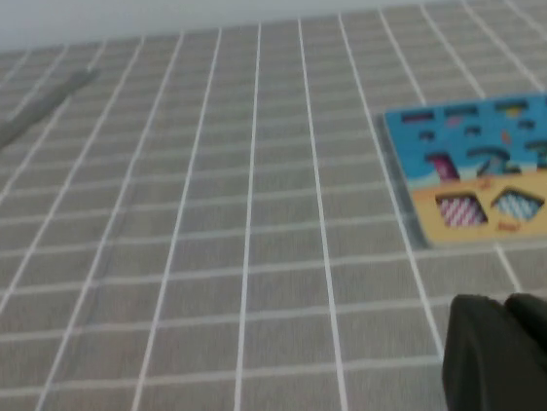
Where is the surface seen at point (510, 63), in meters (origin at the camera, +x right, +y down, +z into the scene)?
(0.208, -0.124, 0.525)

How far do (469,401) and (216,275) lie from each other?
24.2 centimetres

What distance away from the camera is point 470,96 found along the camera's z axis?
1.575 feet

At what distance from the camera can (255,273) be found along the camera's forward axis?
13.03 inches

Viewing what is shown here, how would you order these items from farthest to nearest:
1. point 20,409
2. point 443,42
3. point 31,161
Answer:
1. point 443,42
2. point 31,161
3. point 20,409

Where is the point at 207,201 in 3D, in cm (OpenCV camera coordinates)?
(-4.4, -0.3, 39.8)

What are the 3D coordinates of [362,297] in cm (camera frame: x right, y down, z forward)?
(4.6, 4.8, 30.6)

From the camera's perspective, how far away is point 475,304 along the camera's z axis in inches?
4.27

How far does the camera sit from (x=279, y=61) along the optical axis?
59.0cm

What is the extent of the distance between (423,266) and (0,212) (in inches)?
11.42

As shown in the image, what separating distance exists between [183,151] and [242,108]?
0.078 m

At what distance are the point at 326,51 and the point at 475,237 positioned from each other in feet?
1.063

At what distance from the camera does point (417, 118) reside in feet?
1.508

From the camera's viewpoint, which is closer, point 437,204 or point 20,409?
point 20,409

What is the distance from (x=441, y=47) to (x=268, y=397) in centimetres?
42.4

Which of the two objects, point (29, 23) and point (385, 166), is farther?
point (29, 23)

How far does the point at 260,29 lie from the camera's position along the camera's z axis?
2.233 feet

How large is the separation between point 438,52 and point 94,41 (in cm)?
39.5

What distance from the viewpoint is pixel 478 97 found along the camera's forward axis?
0.477 meters

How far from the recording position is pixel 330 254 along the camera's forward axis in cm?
33.7

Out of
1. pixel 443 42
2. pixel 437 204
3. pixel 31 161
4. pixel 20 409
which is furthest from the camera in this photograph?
pixel 443 42

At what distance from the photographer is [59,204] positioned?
41.7 centimetres

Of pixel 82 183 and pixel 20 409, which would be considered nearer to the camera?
pixel 20 409
